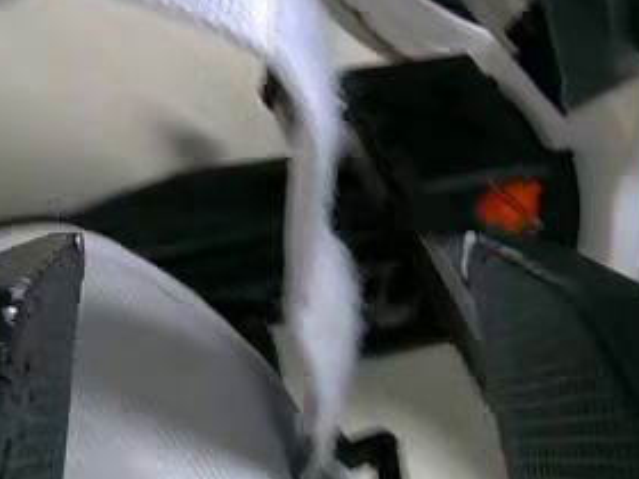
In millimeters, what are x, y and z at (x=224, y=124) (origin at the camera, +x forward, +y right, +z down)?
(265, -28, -34)

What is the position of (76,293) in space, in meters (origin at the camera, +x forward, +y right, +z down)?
(0.098, -0.027, 0.006)

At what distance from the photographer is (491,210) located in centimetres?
17.6

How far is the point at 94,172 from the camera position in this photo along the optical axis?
0.229m

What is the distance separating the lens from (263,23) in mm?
93

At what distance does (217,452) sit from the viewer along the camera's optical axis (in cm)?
12.6

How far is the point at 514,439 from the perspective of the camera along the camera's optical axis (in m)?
0.098

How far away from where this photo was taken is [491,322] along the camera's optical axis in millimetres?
107

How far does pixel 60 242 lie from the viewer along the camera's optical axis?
0.308 feet

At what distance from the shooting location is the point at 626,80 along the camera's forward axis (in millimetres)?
155

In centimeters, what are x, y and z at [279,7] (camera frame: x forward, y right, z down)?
(9.6, -0.4, -2.5)

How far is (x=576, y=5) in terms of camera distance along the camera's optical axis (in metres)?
0.138

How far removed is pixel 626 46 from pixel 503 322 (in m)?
0.067
